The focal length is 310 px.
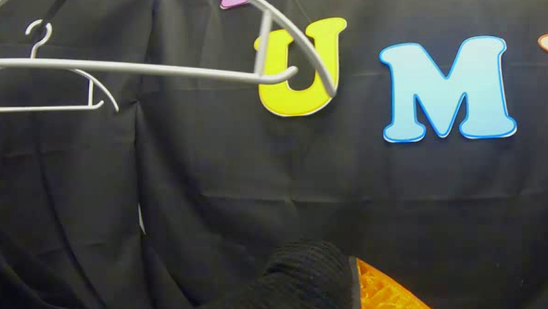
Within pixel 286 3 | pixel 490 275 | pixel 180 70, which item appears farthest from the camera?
pixel 286 3

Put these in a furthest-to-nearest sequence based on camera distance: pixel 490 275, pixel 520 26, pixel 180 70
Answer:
pixel 490 275, pixel 520 26, pixel 180 70

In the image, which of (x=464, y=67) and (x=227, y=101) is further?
(x=227, y=101)

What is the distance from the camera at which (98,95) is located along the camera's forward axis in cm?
90.8

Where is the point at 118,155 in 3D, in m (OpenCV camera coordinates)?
(-0.550, 0.013, 0.941)

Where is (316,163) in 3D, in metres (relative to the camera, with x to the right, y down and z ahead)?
(0.110, 0.028, 0.772)

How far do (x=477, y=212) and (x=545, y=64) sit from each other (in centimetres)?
47.3

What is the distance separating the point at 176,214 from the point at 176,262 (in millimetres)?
206

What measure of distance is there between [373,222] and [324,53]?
52.8 centimetres

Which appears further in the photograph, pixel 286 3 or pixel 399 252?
pixel 286 3

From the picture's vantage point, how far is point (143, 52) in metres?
1.025

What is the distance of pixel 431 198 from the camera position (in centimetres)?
63.9

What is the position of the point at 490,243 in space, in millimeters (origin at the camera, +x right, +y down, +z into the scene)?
(522, 271, 570)

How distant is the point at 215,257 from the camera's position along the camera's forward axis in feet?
2.957

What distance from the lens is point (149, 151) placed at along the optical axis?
0.999 m

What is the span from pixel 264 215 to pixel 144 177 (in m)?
0.484

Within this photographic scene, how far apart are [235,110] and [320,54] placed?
0.307 m

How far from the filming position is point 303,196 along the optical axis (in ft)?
2.578

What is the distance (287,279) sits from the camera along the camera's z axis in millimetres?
122

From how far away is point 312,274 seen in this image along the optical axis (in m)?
0.122

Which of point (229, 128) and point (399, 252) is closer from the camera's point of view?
point (399, 252)

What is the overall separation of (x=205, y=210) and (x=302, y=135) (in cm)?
41.0

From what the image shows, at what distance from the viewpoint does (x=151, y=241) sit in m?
1.016
